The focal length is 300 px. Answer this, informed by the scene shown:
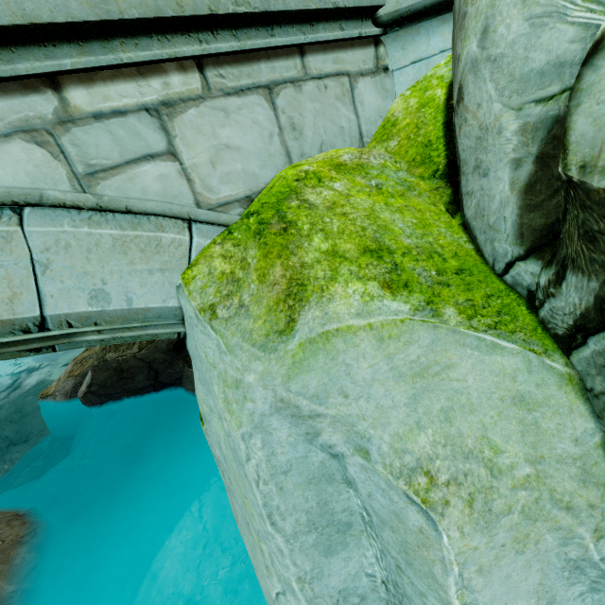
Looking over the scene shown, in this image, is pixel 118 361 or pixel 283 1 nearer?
pixel 283 1

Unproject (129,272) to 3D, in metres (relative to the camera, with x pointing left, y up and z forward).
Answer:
(1.04, 0.18, 1.82)

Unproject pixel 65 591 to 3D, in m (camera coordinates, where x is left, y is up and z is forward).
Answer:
(3.42, -4.18, 4.38)

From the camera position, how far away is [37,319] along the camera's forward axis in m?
1.63

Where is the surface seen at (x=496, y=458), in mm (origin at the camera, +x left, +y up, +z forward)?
(-887, -715, 1382)

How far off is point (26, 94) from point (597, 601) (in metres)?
3.85

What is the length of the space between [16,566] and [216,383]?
587cm

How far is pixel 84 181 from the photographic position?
1723 millimetres

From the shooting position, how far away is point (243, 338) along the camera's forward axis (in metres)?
1.57

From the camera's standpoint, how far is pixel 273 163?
7.58 ft

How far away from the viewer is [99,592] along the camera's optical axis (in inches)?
172

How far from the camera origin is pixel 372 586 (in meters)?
2.00

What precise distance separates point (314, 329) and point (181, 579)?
522cm

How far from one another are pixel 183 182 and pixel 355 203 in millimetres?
1137

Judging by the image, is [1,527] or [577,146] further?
[1,527]

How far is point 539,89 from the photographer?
118 centimetres

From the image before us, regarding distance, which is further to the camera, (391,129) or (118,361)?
(118,361)

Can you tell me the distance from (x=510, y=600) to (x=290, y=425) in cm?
128

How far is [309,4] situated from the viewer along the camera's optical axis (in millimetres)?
2123

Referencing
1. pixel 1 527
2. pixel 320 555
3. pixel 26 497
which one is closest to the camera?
pixel 320 555

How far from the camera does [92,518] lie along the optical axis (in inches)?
215

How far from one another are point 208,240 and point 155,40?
1.15 m

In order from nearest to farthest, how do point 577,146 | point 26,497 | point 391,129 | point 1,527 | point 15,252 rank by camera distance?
point 577,146, point 15,252, point 391,129, point 1,527, point 26,497
